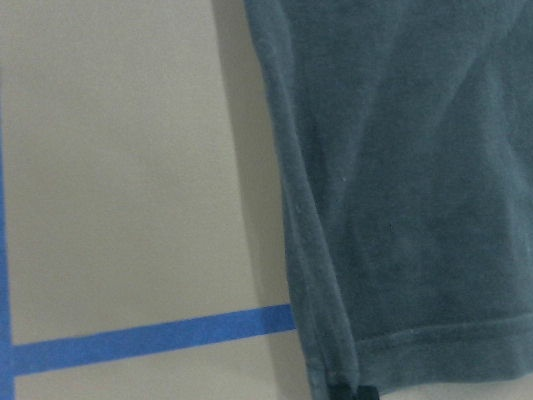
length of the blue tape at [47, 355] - 9.3 centimeters.
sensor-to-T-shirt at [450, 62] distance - 19.5 centimeters.
